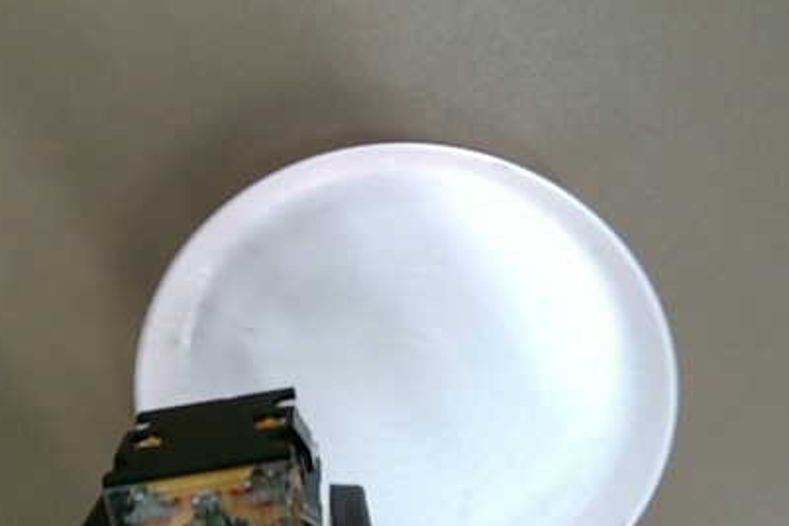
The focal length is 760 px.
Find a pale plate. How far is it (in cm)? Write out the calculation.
Location: (466, 328)
Edge pixels: (212, 216), (655, 486)
Apparent size = √((655 - 212)² + (486 - 216)²) = 519 px
Actual size ≈ 17.8 cm
Distance = focal length · actual size / apparent size = 760 · 17.8 / 519 = 26.1 cm
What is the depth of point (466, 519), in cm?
28.1
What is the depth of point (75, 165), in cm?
27.1
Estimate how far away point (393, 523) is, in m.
0.28
